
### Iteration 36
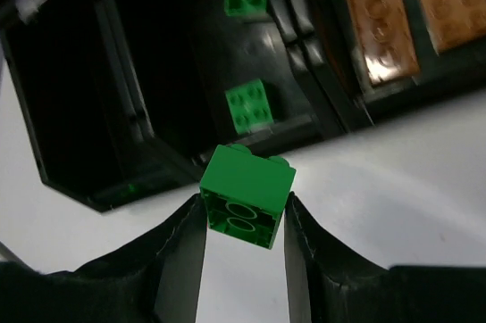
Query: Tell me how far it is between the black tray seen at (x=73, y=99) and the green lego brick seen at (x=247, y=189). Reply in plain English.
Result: About 27.2 cm, straight-line.

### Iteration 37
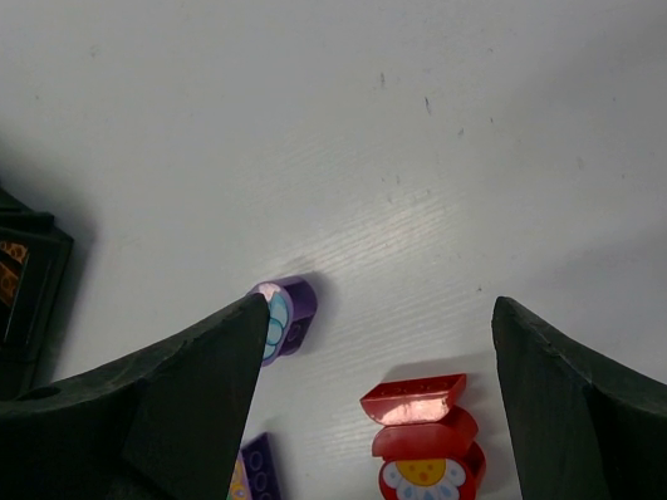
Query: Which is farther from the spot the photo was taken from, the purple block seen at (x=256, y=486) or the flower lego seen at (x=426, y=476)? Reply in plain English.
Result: Farther: the purple block
